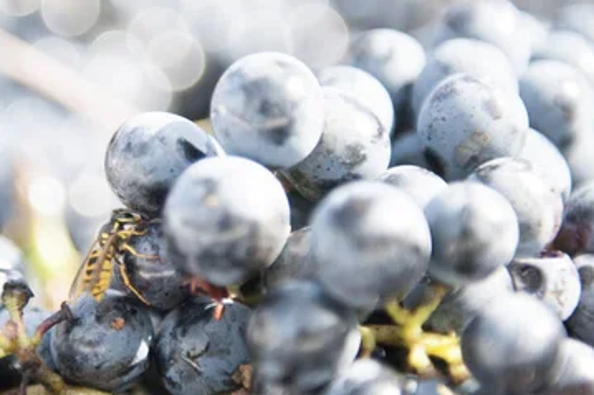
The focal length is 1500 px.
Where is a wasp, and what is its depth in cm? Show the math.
Pixel: (111, 255)
Edges: (73, 299), (136, 214)
Size in the image = sqrt((136 - 73)^2 + (299 - 214)^2) = 106 px
Physical size ≈ 1.2 cm
Distance = focal length * physical size / size in the image = 1500 * 1.2 / 106 = 17.0 cm
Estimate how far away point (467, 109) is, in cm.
17.2
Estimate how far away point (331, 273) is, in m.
0.148
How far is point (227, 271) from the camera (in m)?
0.152
